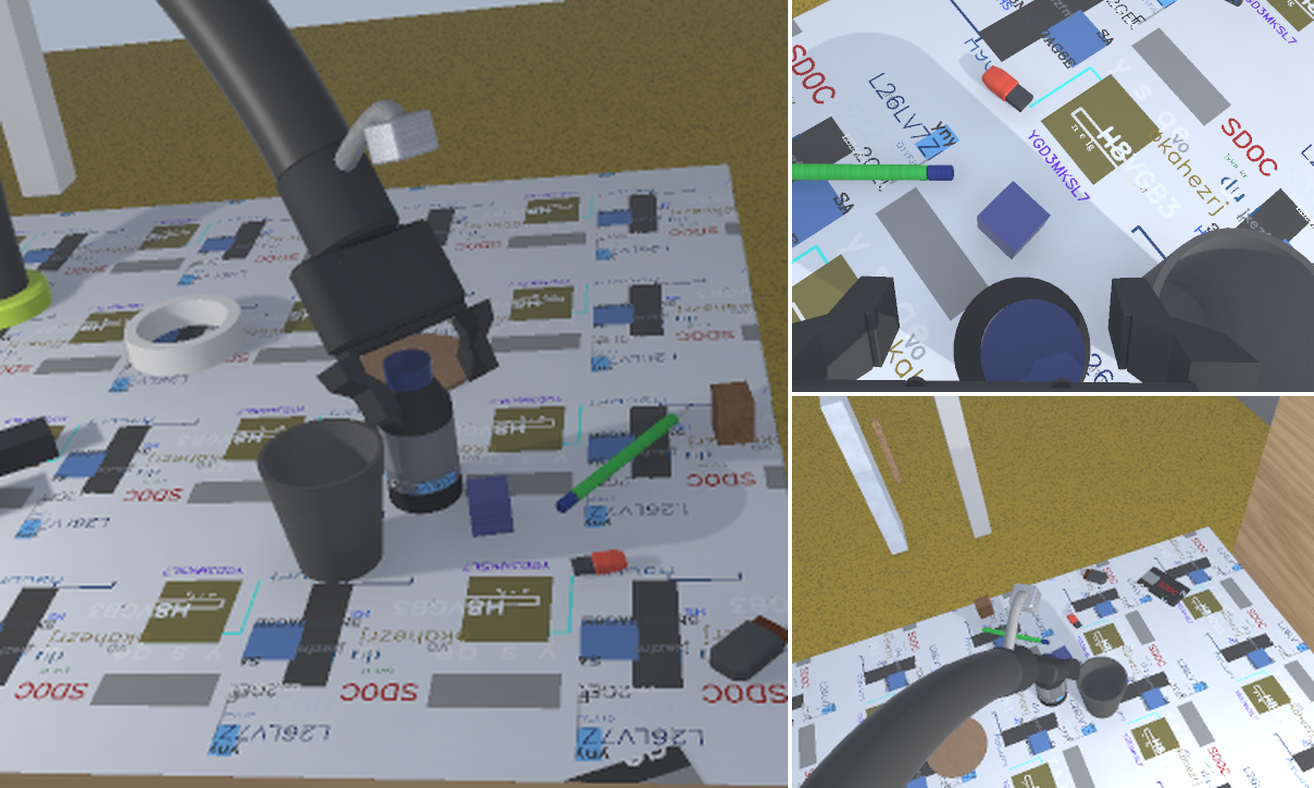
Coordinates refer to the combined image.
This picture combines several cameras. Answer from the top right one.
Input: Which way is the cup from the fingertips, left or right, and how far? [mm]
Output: 112 millimeters to the right
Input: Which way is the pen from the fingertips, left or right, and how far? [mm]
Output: 100 millimeters to the left
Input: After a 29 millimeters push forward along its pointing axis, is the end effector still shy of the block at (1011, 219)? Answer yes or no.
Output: yes
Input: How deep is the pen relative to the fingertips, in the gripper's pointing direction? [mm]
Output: 85 millimeters
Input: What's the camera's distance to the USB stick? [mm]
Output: 244 millimeters
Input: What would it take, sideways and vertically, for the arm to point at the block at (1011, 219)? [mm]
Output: 0 millimeters to the right, then 3 millimeters up
